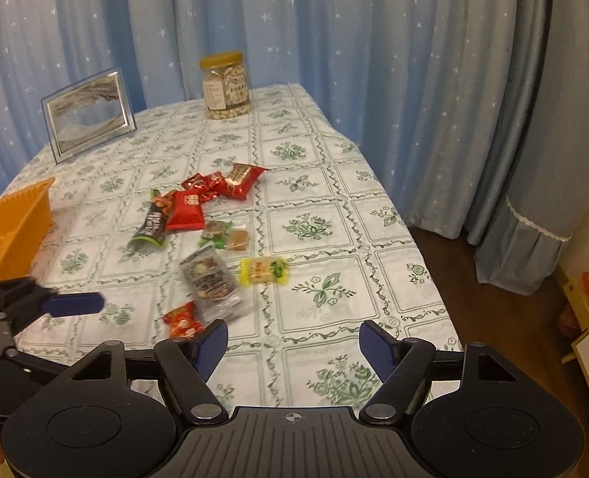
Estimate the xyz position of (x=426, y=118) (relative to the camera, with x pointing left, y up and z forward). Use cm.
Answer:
(-50.7, 46.9, 99.8)

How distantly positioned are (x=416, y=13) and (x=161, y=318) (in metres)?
1.015

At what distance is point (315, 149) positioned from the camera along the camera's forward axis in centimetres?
45.4

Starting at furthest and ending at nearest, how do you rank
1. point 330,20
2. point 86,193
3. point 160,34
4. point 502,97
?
1. point 502,97
2. point 330,20
3. point 160,34
4. point 86,193

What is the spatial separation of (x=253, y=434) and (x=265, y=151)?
1.462 feet

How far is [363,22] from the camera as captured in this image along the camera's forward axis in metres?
0.726

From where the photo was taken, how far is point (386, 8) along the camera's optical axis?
65.4 centimetres

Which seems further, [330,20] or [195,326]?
[330,20]

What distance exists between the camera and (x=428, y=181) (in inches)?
48.07

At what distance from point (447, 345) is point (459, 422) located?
0.636ft

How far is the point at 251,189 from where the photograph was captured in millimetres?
389

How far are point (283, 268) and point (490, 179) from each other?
122.1 cm

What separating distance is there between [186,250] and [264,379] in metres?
0.171

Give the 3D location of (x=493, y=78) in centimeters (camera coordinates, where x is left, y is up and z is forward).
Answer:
(-73.2, 60.7, 79.8)

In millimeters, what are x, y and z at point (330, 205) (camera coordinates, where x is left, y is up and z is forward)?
(-43, 40, 353)

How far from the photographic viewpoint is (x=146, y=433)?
4.4 centimetres

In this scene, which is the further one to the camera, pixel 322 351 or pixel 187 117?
pixel 187 117

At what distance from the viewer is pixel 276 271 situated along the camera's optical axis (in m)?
0.269

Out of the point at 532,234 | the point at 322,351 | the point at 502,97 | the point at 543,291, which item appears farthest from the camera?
the point at 543,291

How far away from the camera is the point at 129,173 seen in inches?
17.69

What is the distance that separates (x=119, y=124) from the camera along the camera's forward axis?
0.567 meters

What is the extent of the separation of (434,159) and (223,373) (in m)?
1.226
